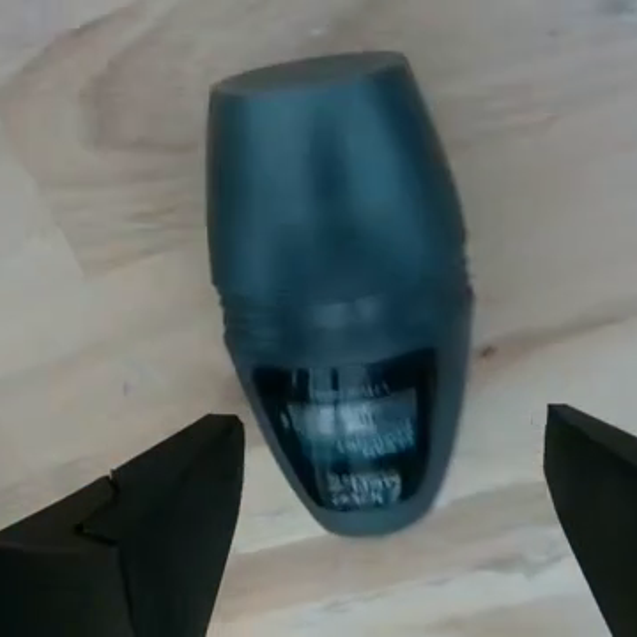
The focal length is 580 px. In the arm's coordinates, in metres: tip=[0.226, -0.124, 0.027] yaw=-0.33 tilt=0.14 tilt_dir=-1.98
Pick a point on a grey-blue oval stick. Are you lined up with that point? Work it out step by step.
Grey-blue oval stick: at (344, 282)
Spot straight below the gripper: (390, 409)
Offset right in the image ≈ -0.009 m
Offset up in the image ≈ 0.026 m
Image right, in the arm's axes = (cos(yaw), sin(yaw)) = (cos(-0.33), sin(-0.33)) = (0.946, -0.324)
Image up, in the arm's axes = (-sin(yaw), cos(yaw)) = (0.324, 0.946)
Move = offset right × image right + offset up × image up = -0.009 × (0.946, -0.324) + 0.026 × (0.324, 0.946) = (0.000, 0.028) m
Goal = tip + move = (0.226, -0.124) + (0.000, 0.028) = (0.226, -0.096) m
Distance to move = √(0.000² + 0.028²) = 0.028 m
Lined up (within 0.02 m)? 0.028 ≥ 0.02, so no
